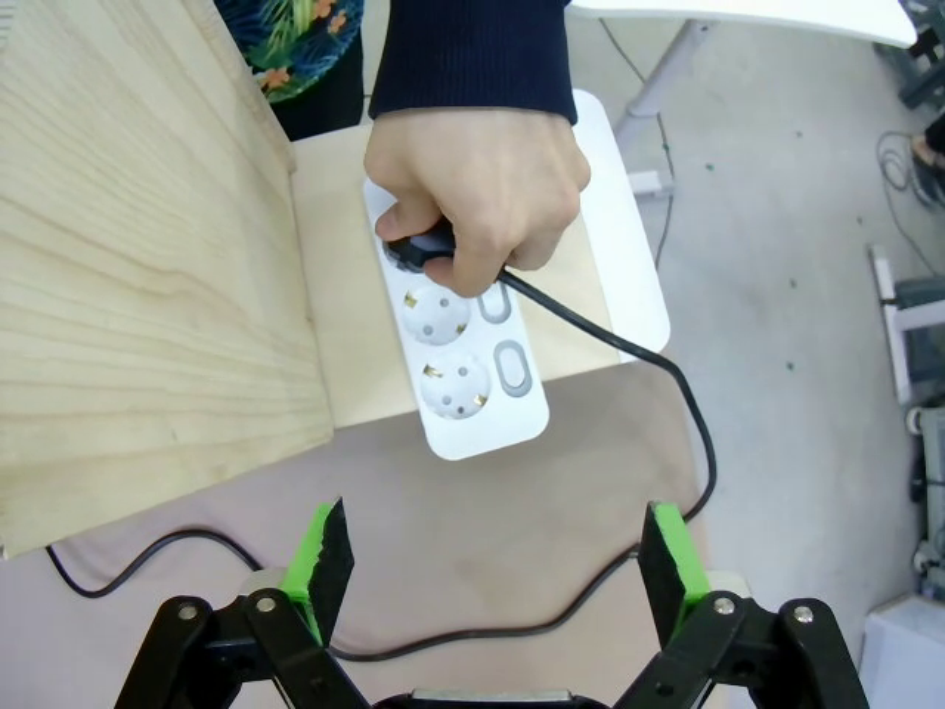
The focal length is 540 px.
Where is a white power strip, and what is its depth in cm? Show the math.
Pixel: (467, 353)
Endpoints: (403, 350), (520, 318)
Span in pixels = sqrt((520 - 403)^2 + (350 - 318)^2) = 121 px
True span ≈ 6.7 cm
Distance from the camera = focal length * true span / span in pixels = 540 * 6.7 / 121 = 29.9 cm
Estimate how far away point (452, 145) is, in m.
0.19
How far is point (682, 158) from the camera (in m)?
1.38
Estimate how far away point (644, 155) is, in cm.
137.2
